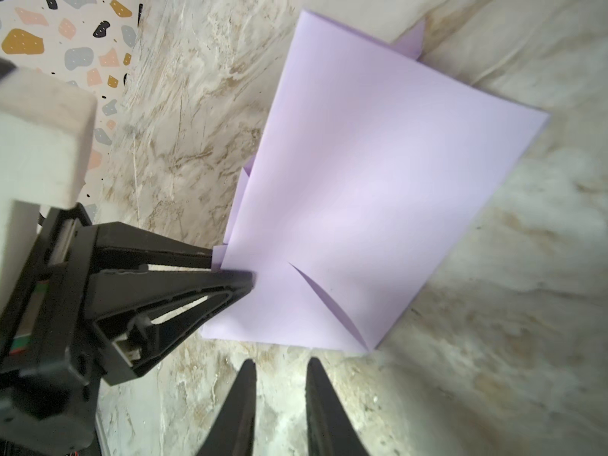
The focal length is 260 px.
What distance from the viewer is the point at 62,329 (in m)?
0.087

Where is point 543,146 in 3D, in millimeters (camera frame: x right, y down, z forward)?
(78, -25, 92)

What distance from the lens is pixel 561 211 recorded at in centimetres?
8.7

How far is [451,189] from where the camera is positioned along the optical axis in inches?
3.89

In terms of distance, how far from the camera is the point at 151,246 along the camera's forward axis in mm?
131

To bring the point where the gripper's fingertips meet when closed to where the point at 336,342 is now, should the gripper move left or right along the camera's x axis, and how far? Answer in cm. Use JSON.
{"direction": "right", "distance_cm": 2.4}

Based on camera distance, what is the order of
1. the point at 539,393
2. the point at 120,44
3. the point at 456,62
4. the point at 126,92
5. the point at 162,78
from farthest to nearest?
1. the point at 120,44
2. the point at 126,92
3. the point at 162,78
4. the point at 456,62
5. the point at 539,393

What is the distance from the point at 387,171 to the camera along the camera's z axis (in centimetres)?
9.9

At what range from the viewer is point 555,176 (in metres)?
0.089

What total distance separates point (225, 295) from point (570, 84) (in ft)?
0.537

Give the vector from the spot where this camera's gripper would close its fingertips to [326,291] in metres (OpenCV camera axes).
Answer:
(0.020, -0.020, 0.034)

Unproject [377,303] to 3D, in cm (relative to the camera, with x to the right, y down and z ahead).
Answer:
(3.1, 3.1, 11.6)

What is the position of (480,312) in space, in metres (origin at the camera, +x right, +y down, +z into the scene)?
(0.061, 0.027, 0.095)

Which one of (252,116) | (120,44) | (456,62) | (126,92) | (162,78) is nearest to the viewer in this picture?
(456,62)

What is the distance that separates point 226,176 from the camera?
0.682ft

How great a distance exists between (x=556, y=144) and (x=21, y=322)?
0.646 ft

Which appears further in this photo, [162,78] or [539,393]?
[162,78]

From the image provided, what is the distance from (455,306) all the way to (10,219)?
5.93 inches

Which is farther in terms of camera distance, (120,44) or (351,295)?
(120,44)

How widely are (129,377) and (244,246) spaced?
3.51 inches

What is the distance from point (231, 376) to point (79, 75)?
66.6 centimetres

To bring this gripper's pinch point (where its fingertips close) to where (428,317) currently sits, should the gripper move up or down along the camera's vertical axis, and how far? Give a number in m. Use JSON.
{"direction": "up", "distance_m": 0.017}

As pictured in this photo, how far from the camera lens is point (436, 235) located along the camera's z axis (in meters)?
0.104

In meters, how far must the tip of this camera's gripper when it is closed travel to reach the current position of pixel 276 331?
0.051

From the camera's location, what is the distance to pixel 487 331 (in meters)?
0.093

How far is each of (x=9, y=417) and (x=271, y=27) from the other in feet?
0.824

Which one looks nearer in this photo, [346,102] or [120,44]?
[346,102]
